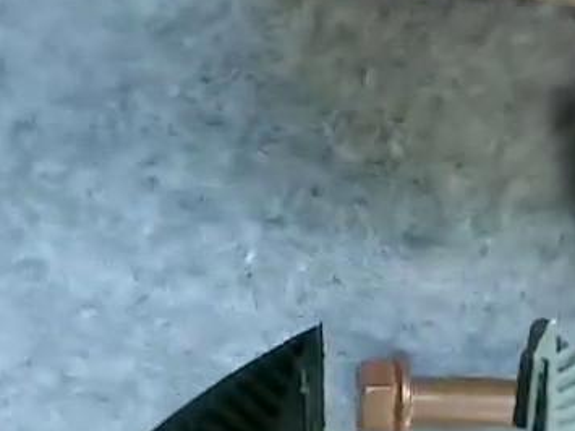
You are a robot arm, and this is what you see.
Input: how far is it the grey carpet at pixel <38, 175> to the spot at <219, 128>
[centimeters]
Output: 3.4
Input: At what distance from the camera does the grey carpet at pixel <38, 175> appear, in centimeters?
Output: 13.7
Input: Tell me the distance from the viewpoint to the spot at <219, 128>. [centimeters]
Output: 13.3
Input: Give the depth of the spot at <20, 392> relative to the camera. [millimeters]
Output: 152
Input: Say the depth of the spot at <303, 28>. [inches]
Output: 5.0
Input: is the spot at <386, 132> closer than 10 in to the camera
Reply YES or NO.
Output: YES
